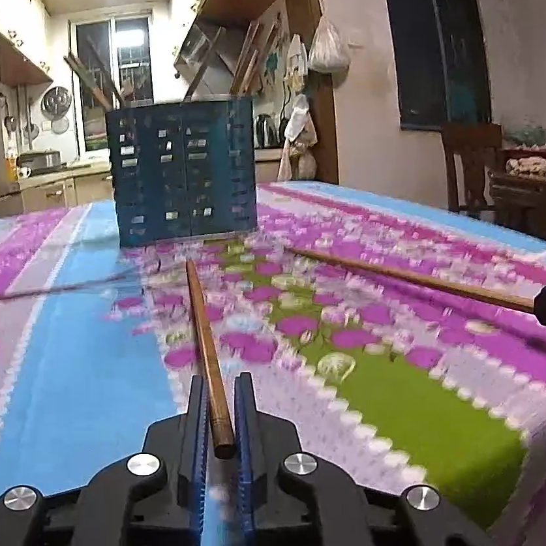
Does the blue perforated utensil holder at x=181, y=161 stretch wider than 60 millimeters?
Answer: Yes
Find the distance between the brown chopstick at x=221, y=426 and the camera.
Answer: The z-distance from the camera to the brown chopstick at x=221, y=426 is 118 millimeters.
